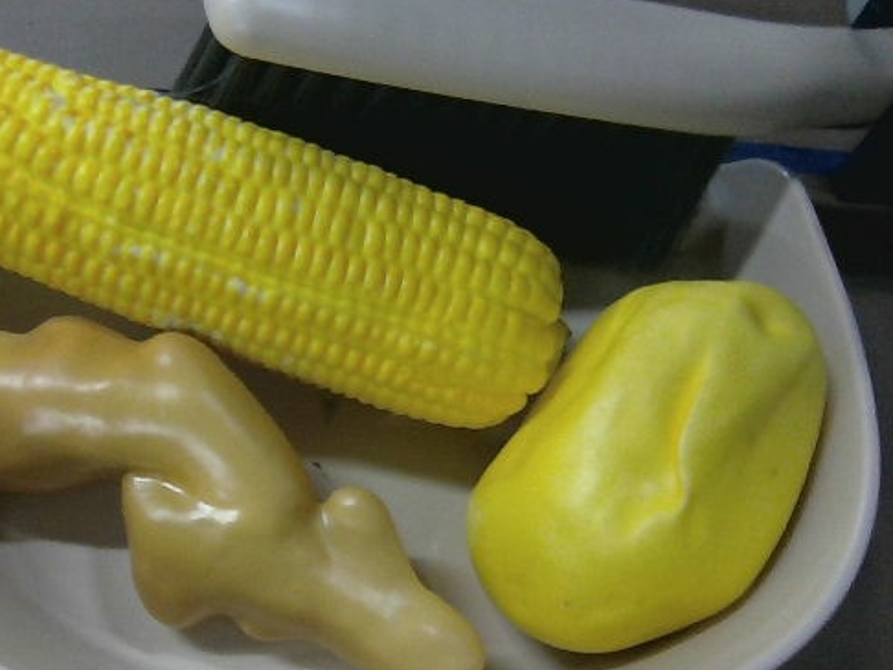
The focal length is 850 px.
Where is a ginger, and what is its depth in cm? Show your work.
Location: (59, 404)
Edges: (147, 609), (277, 426)
Span in the image = √((277 − 147)² + (609 − 426)²) = 224 px
Physical span ≈ 4.7 cm
Depth = focal length × physical span ÷ span in the image = 850 × 4.7 ÷ 224 = 17.8 cm
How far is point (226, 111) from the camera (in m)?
0.20
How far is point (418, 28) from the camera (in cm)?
16.9
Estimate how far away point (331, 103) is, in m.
0.20
